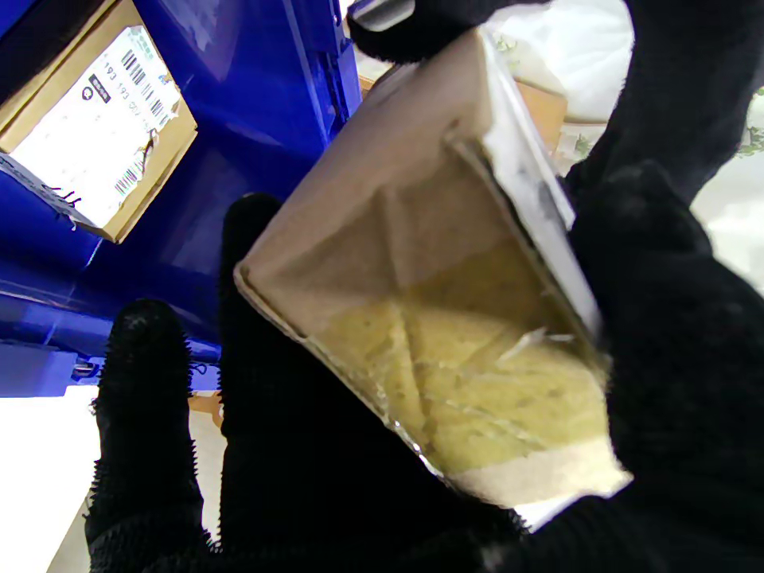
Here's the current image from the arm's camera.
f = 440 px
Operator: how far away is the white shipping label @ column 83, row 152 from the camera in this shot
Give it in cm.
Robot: The depth is 24.2 centimetres.
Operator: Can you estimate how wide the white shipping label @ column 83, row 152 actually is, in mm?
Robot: Roughly 62 millimetres.
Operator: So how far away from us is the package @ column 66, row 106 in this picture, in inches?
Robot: Roughly 8.7 inches from the viewpoint.
